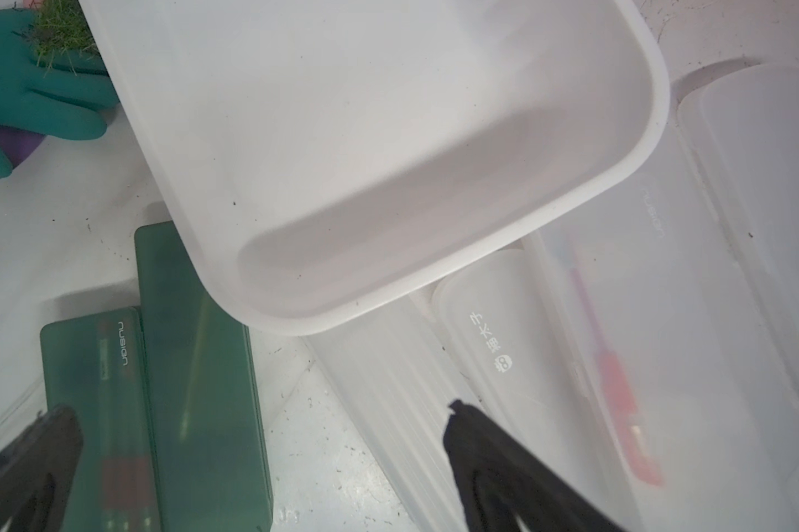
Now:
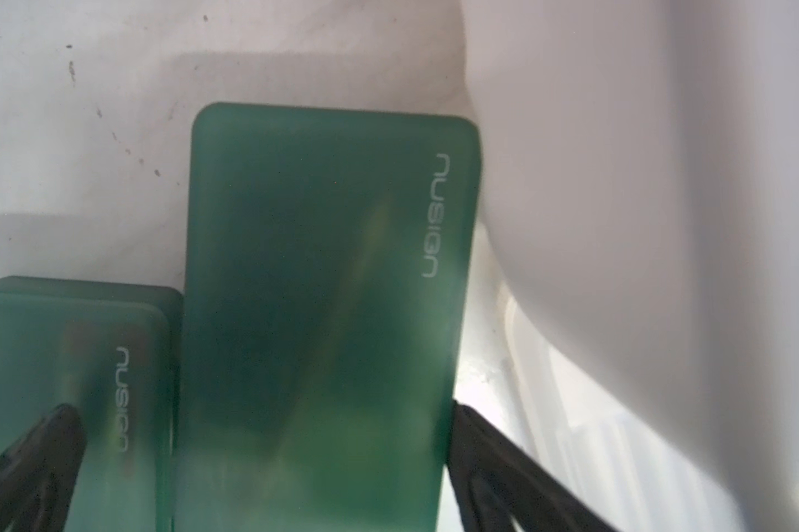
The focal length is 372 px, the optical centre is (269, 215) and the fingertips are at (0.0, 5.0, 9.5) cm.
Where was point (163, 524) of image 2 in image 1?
[147, 398]
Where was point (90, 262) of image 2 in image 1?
[104, 303]
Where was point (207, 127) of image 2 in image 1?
[138, 235]
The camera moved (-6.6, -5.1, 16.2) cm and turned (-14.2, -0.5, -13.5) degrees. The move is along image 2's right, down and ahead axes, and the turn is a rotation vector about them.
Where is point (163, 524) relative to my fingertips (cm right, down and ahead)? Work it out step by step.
Match in image 1: (147, 398)
Lens distortion: small
Without the rotation = (147, 398) rotated by (14.2, 0.5, 13.5) degrees = (133, 265)
Disparity in y = 265 - 524 = -259 px
Pixels from centre = 265 - 215 = 50 px
Depth = (focal length * move down - pixels from centre * move ahead) / disparity = (372 * (-5.1) - 50 * 16.2) / (-259) = (-1897.2 - 810) / (-259) = -2707.2 / (-259) = 10.5 cm
Right of the camera ~ -3.0 cm
Down from the camera ~ 8.2 cm
From the fingertips = (right, down, depth) - fingertips = (-3.0, 8.2, 10.5) - (0.0, 5.0, 9.5) = (-3.0, 3.2, 1.0) cm
Is that point where the fingertips would close? no
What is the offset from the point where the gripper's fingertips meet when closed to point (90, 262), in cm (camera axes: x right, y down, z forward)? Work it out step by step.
Match in image 1: (104, 303)
Lens distortion: small, but non-square pixels can throw off triangulation
Depth by eye ~ 11.9 cm
Right of the camera = (x - centre x) * depth / focal length = (90 - 269) * 11.9 / 372 = -5.7 cm
Down from the camera = (y - centre y) * depth / focal length = (262 - 215) * 11.9 / 372 = 1.5 cm
From the fingertips = (right, down, depth) - fingertips = (-5.7, 1.5, 11.9) - (0.0, 5.0, 9.5) = (-5.7, -3.5, 2.4) cm
Is that point where the fingertips would close? no
